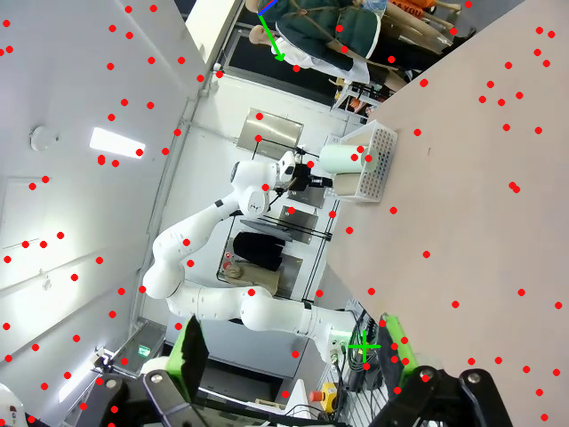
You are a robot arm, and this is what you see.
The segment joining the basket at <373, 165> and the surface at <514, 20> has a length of 48.5 centimetres.
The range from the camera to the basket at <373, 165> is 77.1 centimetres.
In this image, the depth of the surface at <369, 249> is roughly 77.4 centimetres.
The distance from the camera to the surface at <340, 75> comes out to 233.0 centimetres.
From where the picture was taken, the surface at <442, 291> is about 42.3 centimetres away.
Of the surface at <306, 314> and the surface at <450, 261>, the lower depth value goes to the surface at <450, 261>.
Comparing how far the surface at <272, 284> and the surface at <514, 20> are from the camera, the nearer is the surface at <514, 20>.
